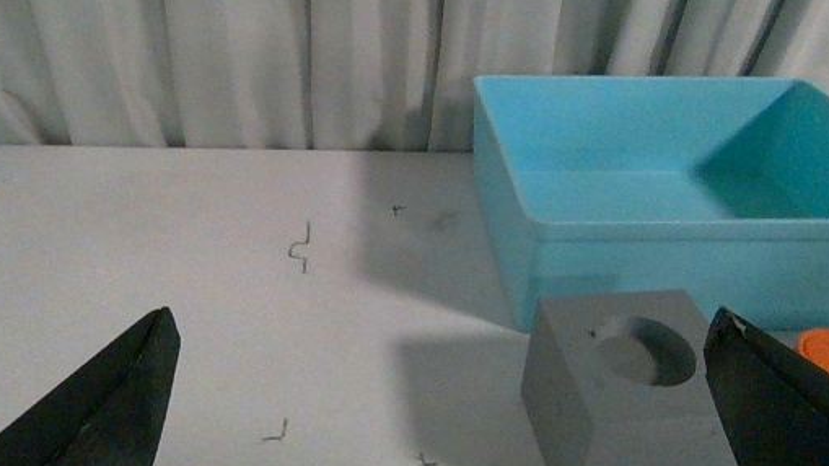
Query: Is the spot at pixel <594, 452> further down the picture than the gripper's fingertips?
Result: Yes.
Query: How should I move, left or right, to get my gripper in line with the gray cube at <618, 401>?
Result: Right.
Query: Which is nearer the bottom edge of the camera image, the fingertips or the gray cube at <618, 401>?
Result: The gray cube at <618, 401>.
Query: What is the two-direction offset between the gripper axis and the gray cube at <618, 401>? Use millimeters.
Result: Right by 110 mm, then down by 177 mm.
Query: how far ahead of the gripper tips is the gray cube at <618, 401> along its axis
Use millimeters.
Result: ~136 mm.
